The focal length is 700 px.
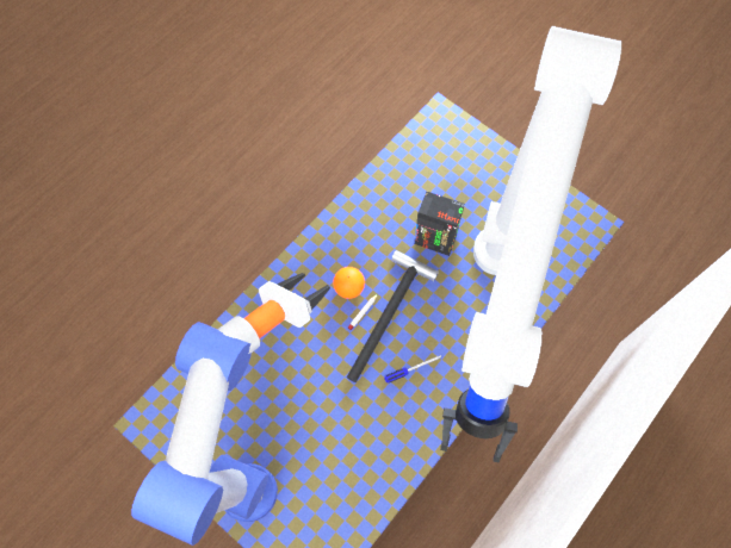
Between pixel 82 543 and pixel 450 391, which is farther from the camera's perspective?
pixel 82 543

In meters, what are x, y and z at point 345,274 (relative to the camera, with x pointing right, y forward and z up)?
(-0.045, 1.574, -0.001)

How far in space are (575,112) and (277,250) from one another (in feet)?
5.001

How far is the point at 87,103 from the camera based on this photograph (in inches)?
100.86

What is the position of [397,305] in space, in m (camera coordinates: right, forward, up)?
(0.074, 1.593, -0.072)

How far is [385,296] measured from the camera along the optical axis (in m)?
1.622

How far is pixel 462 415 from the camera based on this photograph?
3.506 feet

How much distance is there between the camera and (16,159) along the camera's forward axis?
248.2cm

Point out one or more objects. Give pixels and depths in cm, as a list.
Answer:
- box (438, 223): 152.1 cm
- hammer (390, 309): 158.4 cm

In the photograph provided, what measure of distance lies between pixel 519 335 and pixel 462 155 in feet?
2.862

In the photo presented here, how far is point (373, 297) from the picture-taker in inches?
63.48

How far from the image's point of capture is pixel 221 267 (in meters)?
2.323

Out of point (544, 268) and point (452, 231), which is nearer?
point (544, 268)

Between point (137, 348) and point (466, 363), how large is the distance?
1.514m

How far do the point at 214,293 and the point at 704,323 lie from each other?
153.2 centimetres

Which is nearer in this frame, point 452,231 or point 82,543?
point 452,231

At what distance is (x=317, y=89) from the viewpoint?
8.436 ft

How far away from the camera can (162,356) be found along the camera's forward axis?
221.8cm
